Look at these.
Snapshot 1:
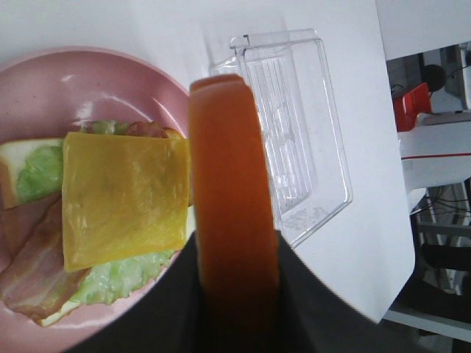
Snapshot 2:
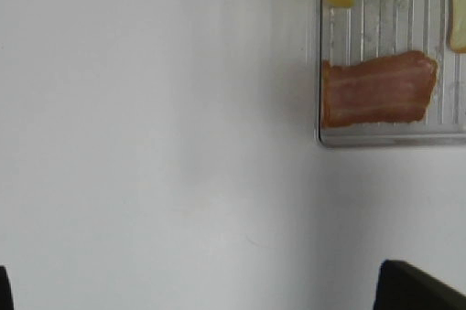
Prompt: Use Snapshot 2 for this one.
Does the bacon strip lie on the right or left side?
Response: right

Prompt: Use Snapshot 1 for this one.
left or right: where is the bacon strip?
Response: left

